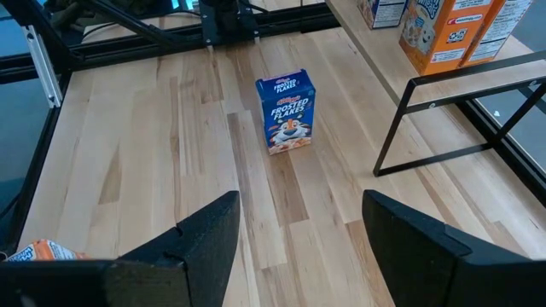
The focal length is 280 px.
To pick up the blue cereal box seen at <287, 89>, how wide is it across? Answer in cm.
Just about 7.4 centimeters.
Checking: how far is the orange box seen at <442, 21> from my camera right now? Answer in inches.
Its depth is about 10.8 inches.
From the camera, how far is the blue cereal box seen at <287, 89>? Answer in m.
Approximately 0.360 meters.
